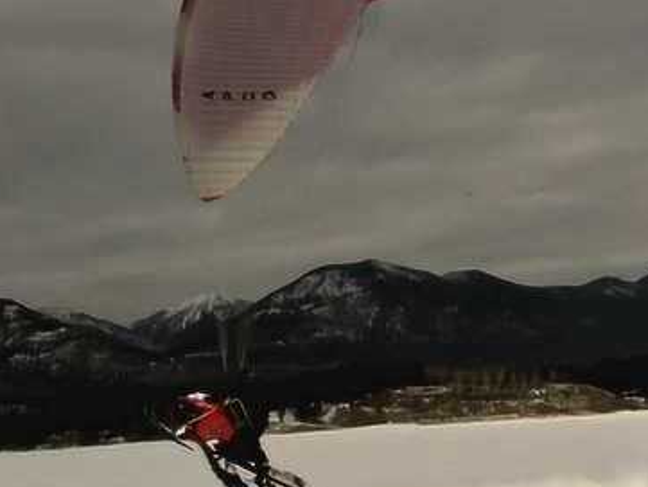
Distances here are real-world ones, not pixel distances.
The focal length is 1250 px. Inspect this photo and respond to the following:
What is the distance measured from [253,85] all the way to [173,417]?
20.2 feet

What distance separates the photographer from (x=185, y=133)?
899 inches

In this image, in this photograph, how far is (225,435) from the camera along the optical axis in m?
20.7

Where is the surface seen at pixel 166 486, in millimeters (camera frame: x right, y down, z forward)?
(-5689, 8737, 45004)

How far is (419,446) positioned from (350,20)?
51.2 metres

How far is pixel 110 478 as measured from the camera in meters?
53.6

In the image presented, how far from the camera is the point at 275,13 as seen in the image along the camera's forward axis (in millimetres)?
23082

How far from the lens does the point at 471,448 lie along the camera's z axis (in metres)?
65.2

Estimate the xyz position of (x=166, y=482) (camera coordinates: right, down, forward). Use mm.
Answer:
(-6035, 9130, 47738)

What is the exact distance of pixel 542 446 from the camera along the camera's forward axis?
208 feet

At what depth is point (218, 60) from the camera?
22820 mm

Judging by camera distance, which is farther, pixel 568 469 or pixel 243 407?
pixel 568 469

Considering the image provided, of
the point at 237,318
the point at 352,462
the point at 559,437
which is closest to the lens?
the point at 237,318

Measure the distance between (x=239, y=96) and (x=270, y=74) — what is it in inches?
26.6

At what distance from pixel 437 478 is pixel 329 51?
67.1ft

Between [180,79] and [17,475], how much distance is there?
47.7m

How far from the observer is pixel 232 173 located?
72.2 feet

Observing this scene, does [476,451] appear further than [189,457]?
No

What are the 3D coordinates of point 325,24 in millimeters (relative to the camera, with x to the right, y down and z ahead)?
(31, -4113, 23608)

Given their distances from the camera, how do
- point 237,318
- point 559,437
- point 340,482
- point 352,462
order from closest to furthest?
point 237,318, point 340,482, point 352,462, point 559,437

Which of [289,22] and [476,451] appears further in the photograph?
[476,451]

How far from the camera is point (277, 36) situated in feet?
75.2

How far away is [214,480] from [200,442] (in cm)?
2706
